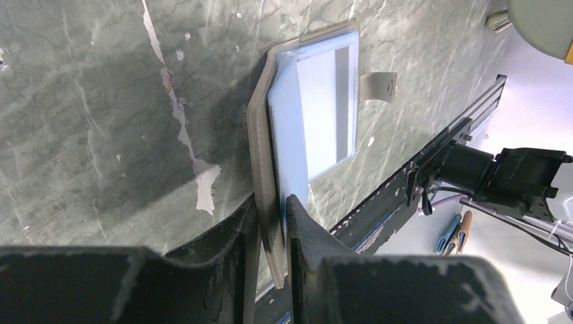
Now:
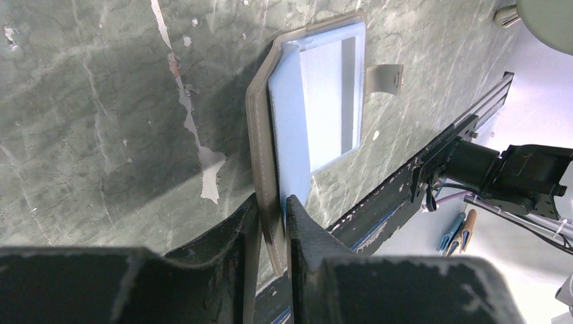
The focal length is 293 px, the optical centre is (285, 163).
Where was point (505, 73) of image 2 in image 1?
[497, 76]
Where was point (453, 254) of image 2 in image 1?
[451, 254]
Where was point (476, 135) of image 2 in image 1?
[470, 138]
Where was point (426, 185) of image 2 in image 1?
[421, 189]
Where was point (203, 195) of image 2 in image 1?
[198, 207]
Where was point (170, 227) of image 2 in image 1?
[165, 240]
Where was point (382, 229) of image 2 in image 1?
[379, 233]
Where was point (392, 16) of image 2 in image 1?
[385, 24]
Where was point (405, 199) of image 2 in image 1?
[401, 203]
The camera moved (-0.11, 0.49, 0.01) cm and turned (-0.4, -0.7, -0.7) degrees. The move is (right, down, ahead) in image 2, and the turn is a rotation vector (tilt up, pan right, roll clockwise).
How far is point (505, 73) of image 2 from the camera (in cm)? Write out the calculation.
Same point in image 1: (497, 76)
Lens distortion: small
Corrected for the turn = (497, 76) rotated by (0.4, 0.7, 0.7) degrees = (504, 76)
Parallax in y = 76 − 73 = 3 px, too small to triangulate
Estimated depth ≈ 55.1 cm
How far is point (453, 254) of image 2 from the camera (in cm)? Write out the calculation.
Same point in image 1: (451, 254)
Lens distortion: small
Corrected for the turn = (451, 254) rotated by (0.4, 0.7, 0.7) degrees = (454, 254)
Parallax in x = 454 − 453 = 1 px, too small to triangulate
Estimated depth ≈ 75.1 cm
